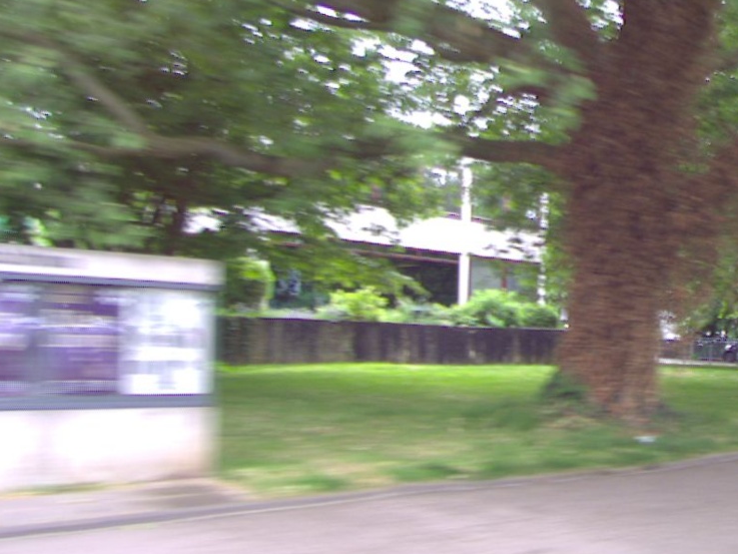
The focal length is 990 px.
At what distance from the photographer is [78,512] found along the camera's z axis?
730cm

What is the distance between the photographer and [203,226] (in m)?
23.3

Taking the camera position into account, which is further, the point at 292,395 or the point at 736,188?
the point at 292,395

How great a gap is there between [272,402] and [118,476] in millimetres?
7988

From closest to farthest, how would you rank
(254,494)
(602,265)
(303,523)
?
(303,523), (254,494), (602,265)

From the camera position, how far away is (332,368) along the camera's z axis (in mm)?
26024

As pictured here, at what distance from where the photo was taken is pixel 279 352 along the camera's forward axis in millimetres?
28055

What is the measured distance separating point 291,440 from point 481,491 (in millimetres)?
2842

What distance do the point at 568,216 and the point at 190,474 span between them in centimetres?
622

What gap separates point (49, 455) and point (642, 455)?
18.9ft

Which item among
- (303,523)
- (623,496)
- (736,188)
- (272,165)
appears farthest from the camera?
(272,165)

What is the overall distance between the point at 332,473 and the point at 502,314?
1035 inches

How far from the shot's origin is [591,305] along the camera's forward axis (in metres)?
12.4

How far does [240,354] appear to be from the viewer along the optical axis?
89.6ft

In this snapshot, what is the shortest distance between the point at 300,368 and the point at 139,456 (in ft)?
57.9

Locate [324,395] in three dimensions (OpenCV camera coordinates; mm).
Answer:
(-747, 2013, 17852)

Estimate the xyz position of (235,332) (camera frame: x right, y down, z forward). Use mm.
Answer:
(-3435, 1431, 27194)

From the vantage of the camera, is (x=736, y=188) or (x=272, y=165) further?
(x=272, y=165)

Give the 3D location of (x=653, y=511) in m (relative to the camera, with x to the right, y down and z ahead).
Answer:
(2.32, 1.84, 7.80)

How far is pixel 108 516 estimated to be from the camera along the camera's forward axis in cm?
723

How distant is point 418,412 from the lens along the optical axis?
45.6 feet

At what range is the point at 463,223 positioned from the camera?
1602 inches

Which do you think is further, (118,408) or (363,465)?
(363,465)
